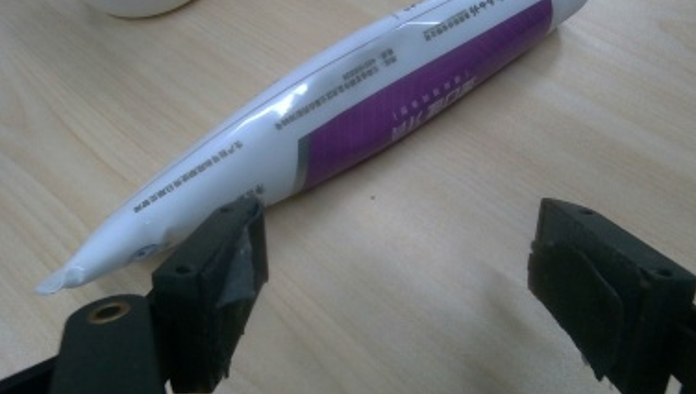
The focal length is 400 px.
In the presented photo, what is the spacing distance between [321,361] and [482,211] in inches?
2.75

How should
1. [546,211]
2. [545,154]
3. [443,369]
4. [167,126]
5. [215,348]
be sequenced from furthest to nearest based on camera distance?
[167,126]
[545,154]
[443,369]
[546,211]
[215,348]

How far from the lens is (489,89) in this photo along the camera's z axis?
0.153 metres

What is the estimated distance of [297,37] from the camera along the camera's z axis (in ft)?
0.571

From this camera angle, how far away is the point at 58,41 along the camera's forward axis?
18.6 centimetres

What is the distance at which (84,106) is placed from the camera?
16.9 centimetres

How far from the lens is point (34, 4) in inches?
7.84

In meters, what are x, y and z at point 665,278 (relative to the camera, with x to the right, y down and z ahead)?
(0.050, 0.013, 0.061)

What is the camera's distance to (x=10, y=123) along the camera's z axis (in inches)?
6.64

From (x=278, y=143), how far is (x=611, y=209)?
11.0 centimetres

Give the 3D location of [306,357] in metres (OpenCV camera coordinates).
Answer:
(-0.012, 0.048, 0.119)

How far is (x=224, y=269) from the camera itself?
2.84 inches

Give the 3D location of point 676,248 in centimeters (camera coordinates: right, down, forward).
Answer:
(10.3, 1.6, 12.2)

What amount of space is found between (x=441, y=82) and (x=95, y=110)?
0.139m

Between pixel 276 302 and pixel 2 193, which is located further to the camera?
pixel 2 193

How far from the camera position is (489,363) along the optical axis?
113 millimetres

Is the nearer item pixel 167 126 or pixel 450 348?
pixel 450 348

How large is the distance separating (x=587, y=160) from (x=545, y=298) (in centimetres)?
7.1

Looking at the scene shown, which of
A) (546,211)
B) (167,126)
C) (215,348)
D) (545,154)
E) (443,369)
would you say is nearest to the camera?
(215,348)

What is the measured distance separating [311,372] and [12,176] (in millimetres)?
138

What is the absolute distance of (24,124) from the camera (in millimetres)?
168

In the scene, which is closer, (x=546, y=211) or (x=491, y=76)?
(x=546, y=211)

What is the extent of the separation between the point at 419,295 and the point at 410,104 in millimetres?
61
